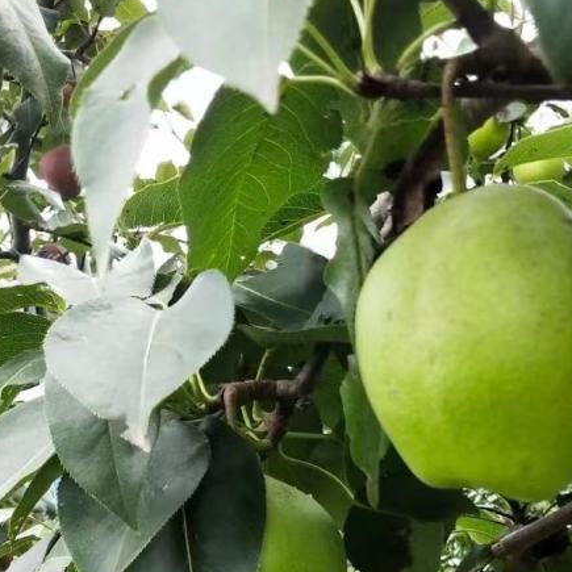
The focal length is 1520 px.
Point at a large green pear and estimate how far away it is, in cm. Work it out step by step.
Position in the image: (493, 342)
Opposite edges: (491, 184), (499, 493)
Span in the image = √((499 − 491)² + (493 − 184)²) = 309 px
True span ≈ 9.4 cm
Depth = focal length × true span / span in the image = 1520 × 9.4 / 309 = 46.2 cm
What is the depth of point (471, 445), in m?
0.471
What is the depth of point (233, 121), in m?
0.551
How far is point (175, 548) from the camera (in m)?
0.586
